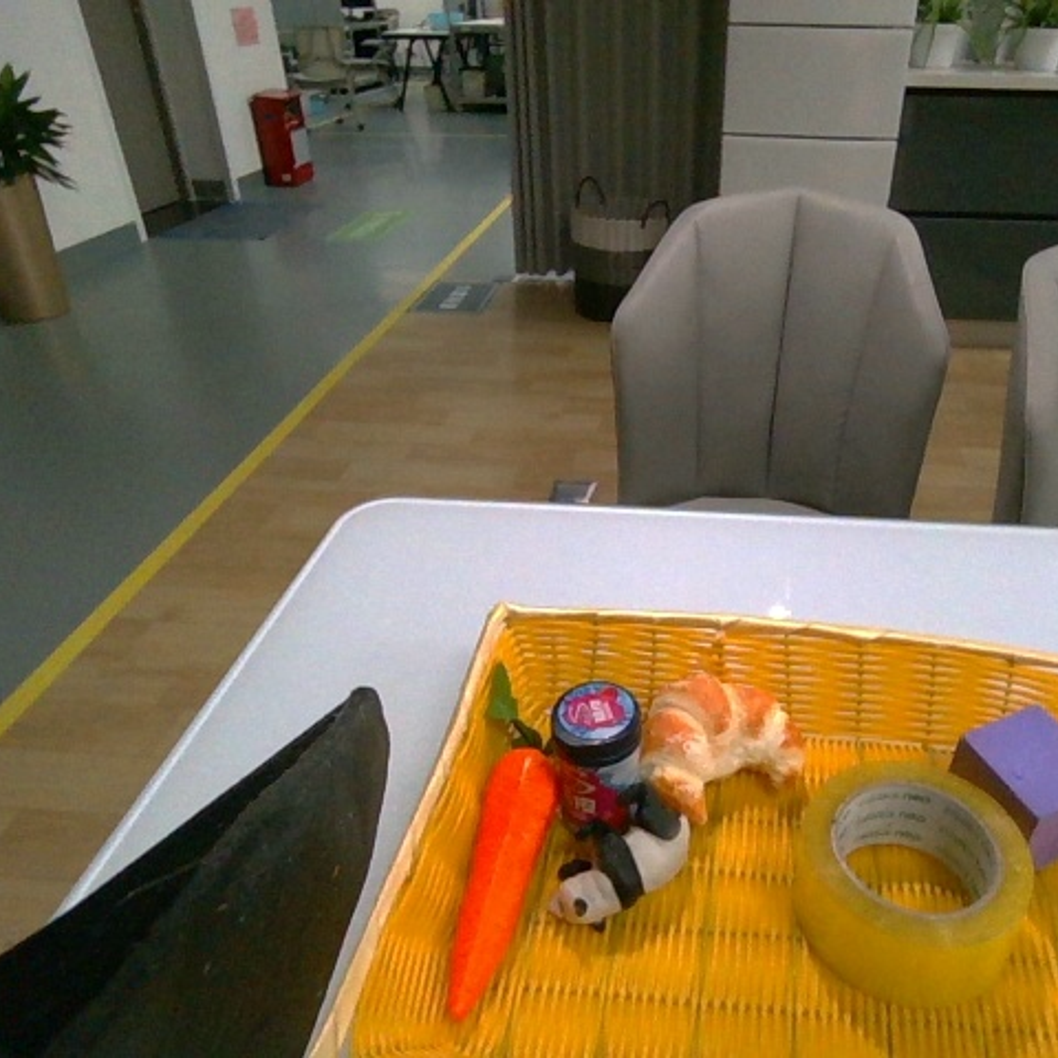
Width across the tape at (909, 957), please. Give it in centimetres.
The tape at (909, 957) measures 10.4 cm across.
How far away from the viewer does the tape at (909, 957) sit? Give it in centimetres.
In camera coordinates, the tape at (909, 957) has a depth of 38.6 cm.
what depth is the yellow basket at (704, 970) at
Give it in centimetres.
The yellow basket at (704, 970) lies at roughly 41.9 cm from the camera.
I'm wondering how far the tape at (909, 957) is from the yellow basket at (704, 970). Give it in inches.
Measured in 3D, the distance from the yellow basket at (704, 970) to the tape at (909, 957) is 3.8 in.
